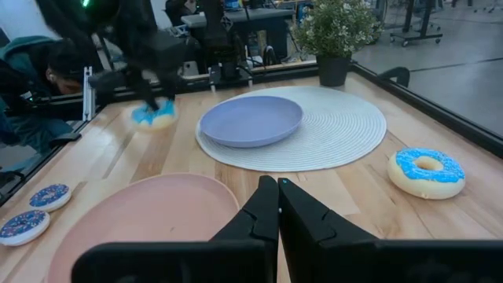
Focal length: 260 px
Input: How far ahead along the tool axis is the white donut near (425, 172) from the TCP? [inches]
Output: 6.9 in
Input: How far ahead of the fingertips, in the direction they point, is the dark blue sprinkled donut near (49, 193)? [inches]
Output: 8.7 in
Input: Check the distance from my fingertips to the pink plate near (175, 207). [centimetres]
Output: 25.2 cm
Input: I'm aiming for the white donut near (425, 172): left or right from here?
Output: Right
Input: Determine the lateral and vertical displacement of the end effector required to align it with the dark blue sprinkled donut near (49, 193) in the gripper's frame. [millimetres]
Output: 303 mm left, then 140 mm down
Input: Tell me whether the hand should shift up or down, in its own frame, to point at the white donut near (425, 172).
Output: Down
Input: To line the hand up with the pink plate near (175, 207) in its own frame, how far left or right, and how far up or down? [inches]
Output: 4.3 in left, then 5.3 in down
